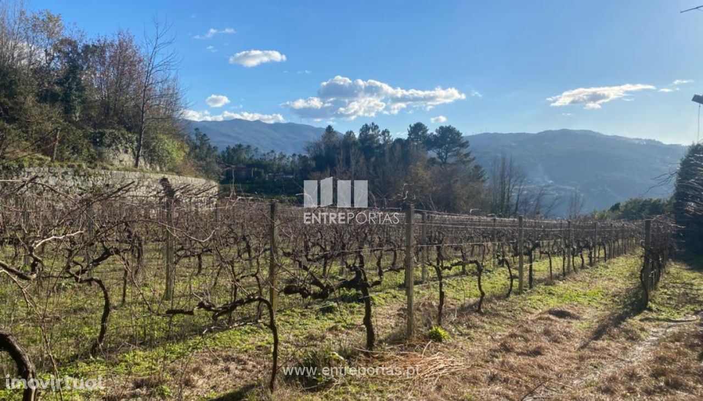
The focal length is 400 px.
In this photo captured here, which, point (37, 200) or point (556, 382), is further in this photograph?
point (37, 200)

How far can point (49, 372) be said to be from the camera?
3227 mm

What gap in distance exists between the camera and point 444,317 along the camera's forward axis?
529 cm

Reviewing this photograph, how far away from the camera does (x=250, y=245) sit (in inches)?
271

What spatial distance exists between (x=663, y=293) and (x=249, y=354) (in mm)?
8658

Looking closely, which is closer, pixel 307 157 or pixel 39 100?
pixel 39 100

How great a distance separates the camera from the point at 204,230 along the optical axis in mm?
4898

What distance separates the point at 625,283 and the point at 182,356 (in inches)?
397

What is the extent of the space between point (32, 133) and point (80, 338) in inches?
347

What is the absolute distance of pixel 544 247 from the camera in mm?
15711

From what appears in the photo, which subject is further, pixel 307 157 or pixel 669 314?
pixel 307 157

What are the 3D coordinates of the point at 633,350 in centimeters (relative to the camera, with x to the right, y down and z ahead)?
(319, 170, 458)

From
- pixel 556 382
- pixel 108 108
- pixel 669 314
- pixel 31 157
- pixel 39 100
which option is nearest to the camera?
pixel 556 382

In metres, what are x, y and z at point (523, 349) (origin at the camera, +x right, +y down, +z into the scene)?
(1.84, 1.60, 4.34)

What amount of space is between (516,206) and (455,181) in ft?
27.3

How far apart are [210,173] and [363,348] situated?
23.2m

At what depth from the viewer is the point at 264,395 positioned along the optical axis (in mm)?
2854

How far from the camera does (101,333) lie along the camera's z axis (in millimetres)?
3582

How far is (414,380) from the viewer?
335 centimetres

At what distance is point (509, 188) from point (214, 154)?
24.4 meters

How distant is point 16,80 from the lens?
1540cm

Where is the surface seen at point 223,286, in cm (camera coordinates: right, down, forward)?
(-206, 138, 650)

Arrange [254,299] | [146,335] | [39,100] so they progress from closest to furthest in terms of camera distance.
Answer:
[254,299]
[146,335]
[39,100]
